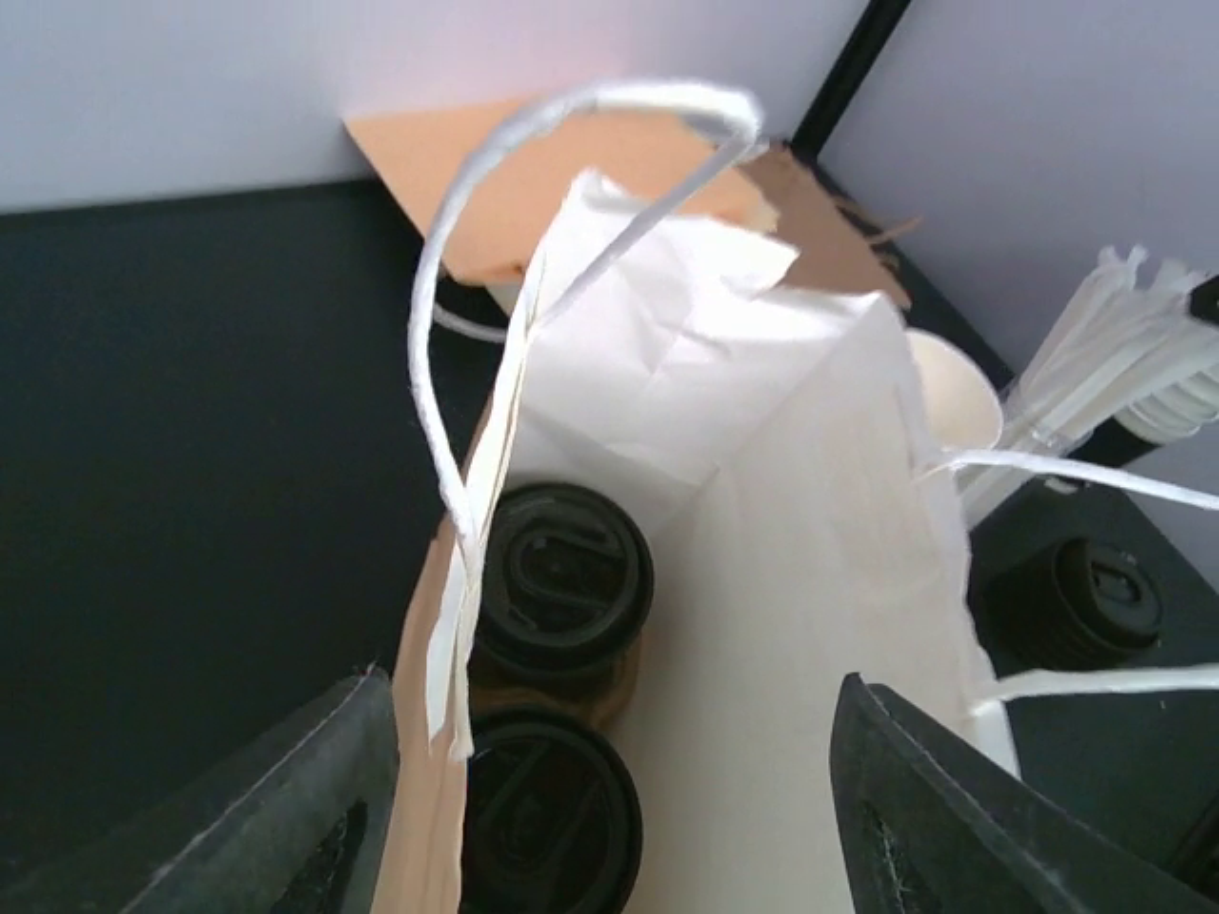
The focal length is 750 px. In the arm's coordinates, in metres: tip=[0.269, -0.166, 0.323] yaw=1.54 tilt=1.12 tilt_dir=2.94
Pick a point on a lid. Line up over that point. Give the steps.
Lid: pixel (568, 560)
Where the gripper would land: below the image
Gap right in the image ≈ 0.038 m
Gap up in the image ≈ 0.126 m
Image right, in the arm's axes = (cos(yaw), sin(yaw)) = (cos(1.54), sin(1.54)) = (0.031, 1.000)
Image up, in the arm's axes = (-sin(yaw), cos(yaw)) = (-1.000, 0.031)
Move = gap right × image right + gap up × image up = 0.038 × (0.031, 1.000) + 0.126 × (-1.000, 0.031) = (-0.125, 0.042) m
Goal = tip + move = (0.269, -0.166) + (-0.125, 0.042) = (0.144, -0.124) m
Length of the move = √((-0.125)² + 0.042²) = 0.132 m
Lined up to begin with (within 0.02 m)? 0.132 ≥ 0.02, so no
